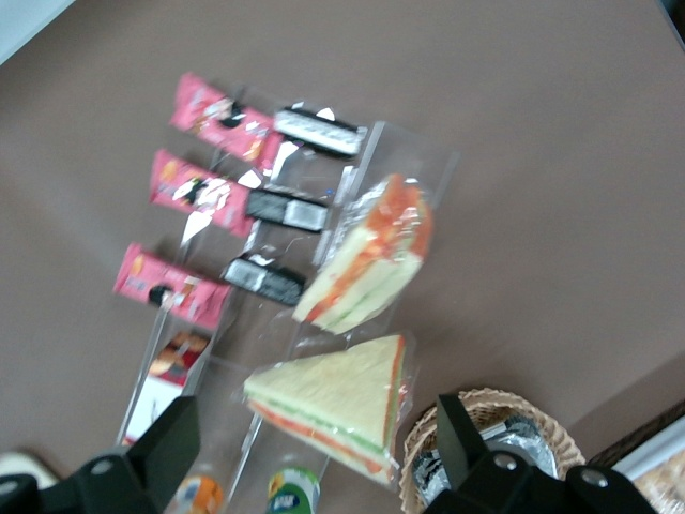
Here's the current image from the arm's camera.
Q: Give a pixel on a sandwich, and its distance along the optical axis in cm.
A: (374, 251), 26.6 cm
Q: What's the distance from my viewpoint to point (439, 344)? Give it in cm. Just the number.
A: 53.9
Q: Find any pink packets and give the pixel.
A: (192, 192)
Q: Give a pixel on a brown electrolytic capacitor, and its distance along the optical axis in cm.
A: not visible
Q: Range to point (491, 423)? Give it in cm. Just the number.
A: 49.2
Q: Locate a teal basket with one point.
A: teal basket not found
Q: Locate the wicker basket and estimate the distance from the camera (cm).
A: (415, 471), 49.9 cm
